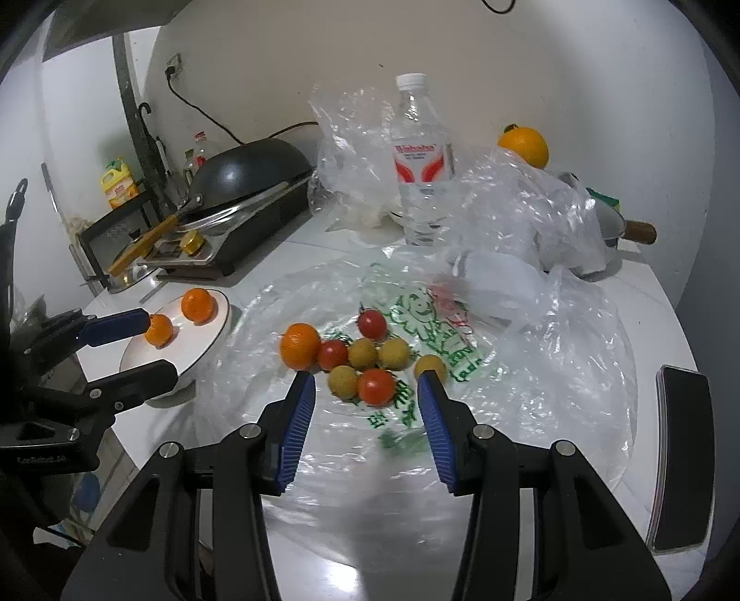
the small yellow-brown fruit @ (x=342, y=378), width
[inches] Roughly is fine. 1 in
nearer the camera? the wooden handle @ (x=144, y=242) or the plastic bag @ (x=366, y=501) The plastic bag
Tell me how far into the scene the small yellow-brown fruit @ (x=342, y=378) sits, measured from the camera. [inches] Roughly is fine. 8 in
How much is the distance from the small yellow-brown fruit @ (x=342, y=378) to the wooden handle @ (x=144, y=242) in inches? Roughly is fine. 19 in
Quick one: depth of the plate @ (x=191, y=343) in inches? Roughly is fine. 12 in
